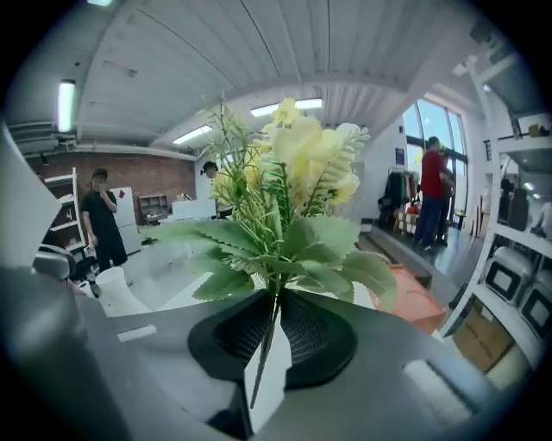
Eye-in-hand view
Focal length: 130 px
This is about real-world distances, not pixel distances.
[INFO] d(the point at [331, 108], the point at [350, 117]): 0.61m
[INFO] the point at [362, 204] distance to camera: 2.71m
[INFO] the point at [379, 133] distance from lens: 2.25m
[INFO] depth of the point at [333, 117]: 2.39m
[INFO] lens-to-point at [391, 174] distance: 2.50m
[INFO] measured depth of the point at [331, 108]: 2.06m
